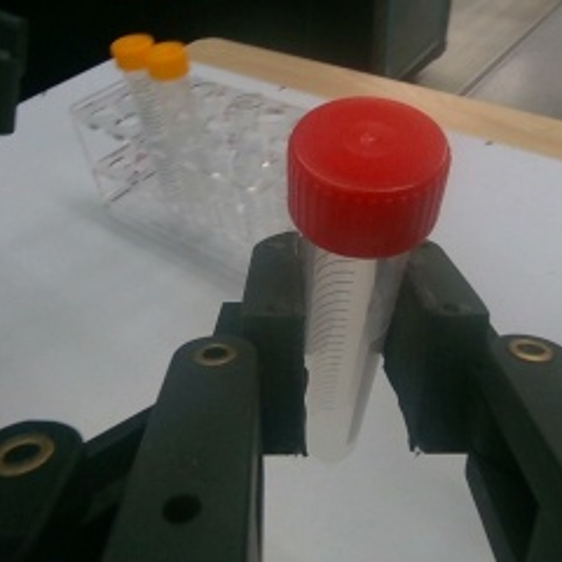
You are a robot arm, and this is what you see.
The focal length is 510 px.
**Quick one: is the red cap at x=371, y=155 under 0.045 m wide? Return JSON.**
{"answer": true}

**Measure the red cap at x=371, y=155 to the orange cap at x=129, y=50, straight line. Answer in meters. Return JSON.**
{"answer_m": 0.235}

**Of the orange cap at x=129, y=50 and the red cap at x=371, y=155, which has the smaller depth? Return JSON.**
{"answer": "red cap"}

